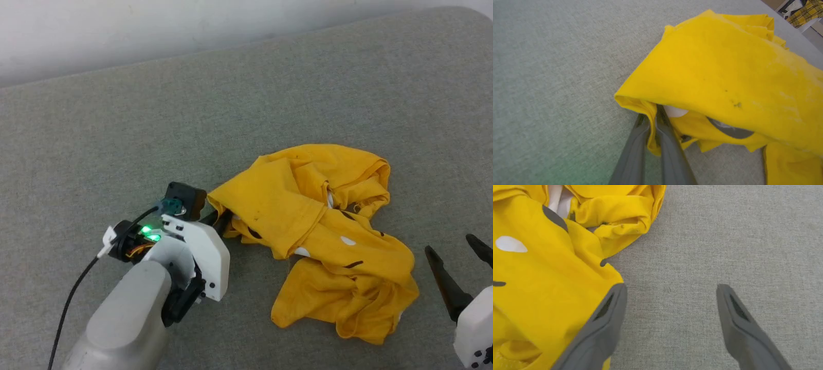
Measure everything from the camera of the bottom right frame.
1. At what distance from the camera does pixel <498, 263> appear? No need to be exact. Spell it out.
Thirteen centimetres.
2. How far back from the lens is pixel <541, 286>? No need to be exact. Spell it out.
Twelve centimetres.
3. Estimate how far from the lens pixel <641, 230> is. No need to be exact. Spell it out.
Eighteen centimetres.
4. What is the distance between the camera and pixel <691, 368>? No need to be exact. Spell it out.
Seventeen centimetres.
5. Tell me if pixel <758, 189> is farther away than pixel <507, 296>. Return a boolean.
True
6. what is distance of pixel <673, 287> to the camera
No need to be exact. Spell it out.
Nineteen centimetres.
